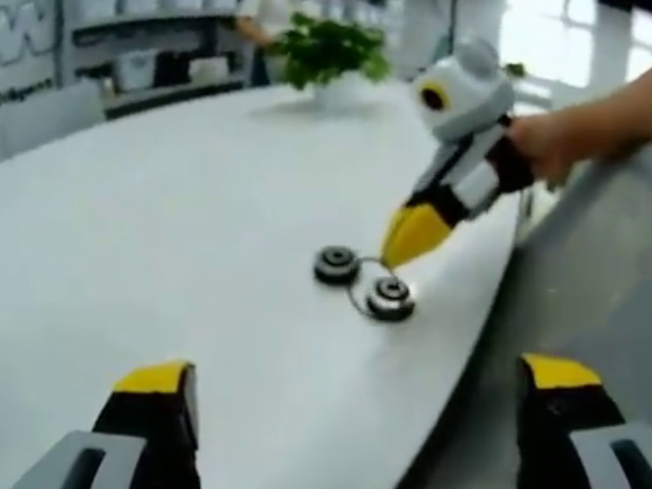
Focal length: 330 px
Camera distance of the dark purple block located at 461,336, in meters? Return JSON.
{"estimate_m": null}
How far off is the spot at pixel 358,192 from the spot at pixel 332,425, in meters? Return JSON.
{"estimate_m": 0.339}
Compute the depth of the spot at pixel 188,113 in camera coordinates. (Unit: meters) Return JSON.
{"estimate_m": 0.940}
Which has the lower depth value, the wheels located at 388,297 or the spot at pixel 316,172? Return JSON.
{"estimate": "wheels located at 388,297"}
